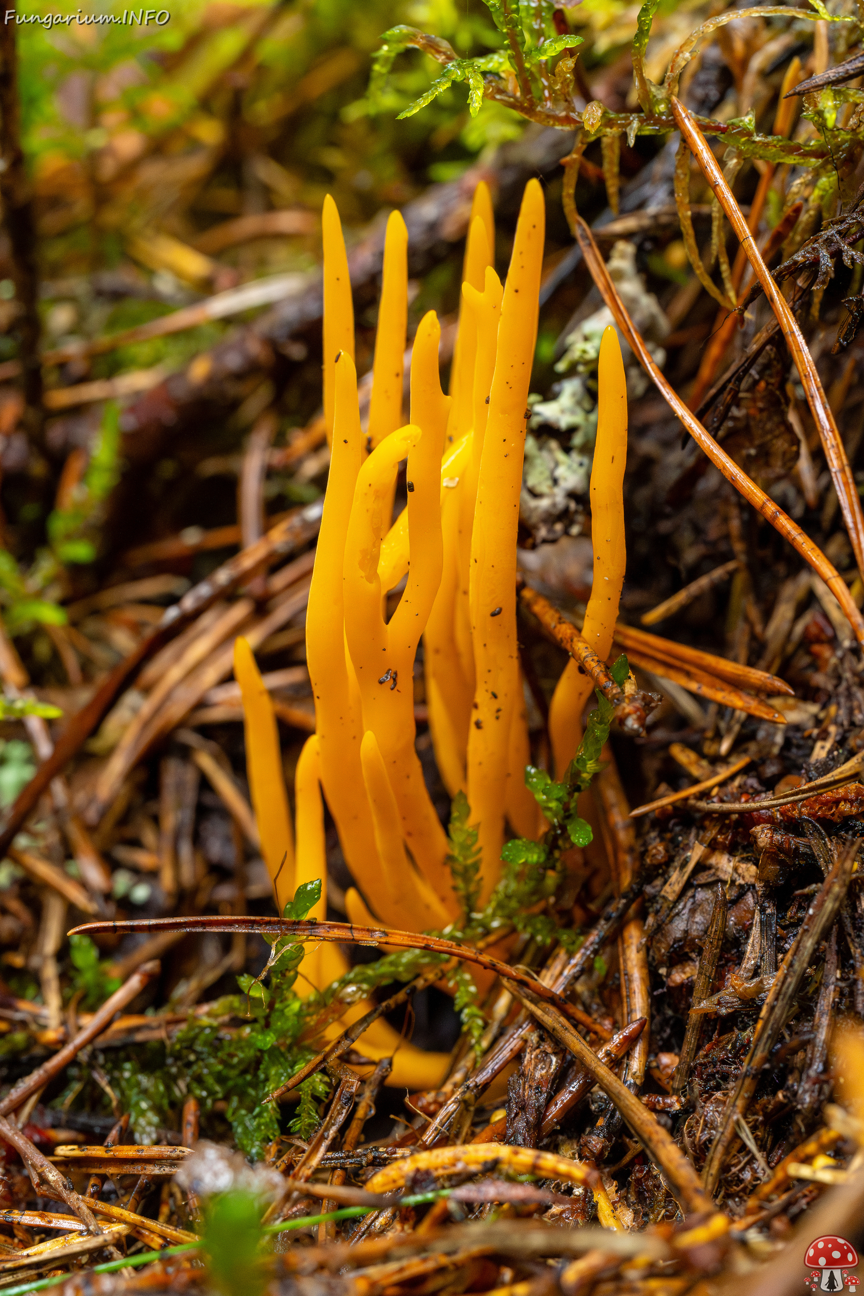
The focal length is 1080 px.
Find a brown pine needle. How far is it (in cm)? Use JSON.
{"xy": [351, 937], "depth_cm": 8.3}
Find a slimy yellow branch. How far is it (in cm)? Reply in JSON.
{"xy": [499, 538], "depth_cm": 8.2}
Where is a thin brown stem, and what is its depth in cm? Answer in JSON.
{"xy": [624, 1106], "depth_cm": 7.3}
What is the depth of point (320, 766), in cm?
8.9
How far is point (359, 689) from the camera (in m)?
0.087
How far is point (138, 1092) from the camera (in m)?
0.094
